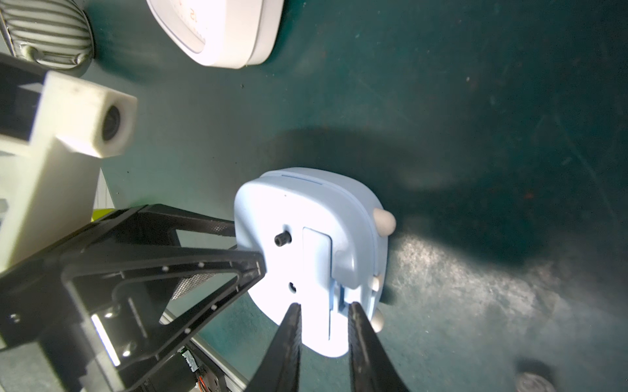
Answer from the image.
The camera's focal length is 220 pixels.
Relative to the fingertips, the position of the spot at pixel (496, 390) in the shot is lower.
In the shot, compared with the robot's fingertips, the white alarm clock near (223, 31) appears higher.
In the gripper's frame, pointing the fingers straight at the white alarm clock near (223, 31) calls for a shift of 4.8 centimetres left and 10.6 centimetres up.
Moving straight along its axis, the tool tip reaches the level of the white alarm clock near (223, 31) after 6.8 centimetres.
